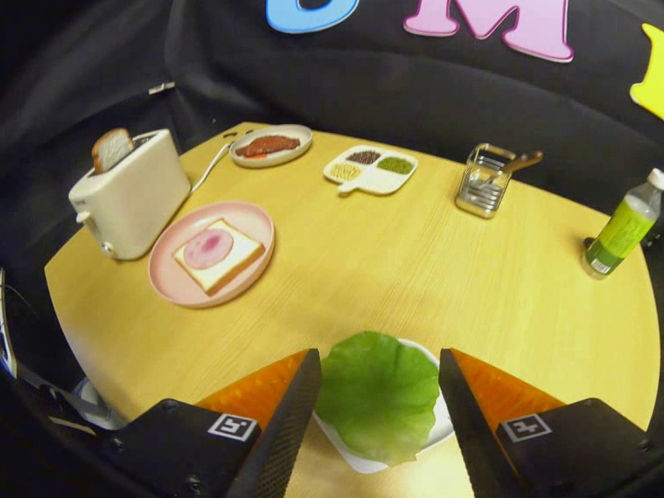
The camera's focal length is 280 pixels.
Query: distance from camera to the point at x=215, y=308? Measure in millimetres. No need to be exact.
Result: 341
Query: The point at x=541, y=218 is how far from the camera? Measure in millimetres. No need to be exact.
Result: 402
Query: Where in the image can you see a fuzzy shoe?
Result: can't see any fuzzy shoe
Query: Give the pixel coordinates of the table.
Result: x=434, y=268
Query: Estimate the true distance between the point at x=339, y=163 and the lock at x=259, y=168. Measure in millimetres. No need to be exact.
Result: can't see any lock
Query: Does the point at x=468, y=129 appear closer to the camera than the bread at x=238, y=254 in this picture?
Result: no
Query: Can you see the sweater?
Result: no
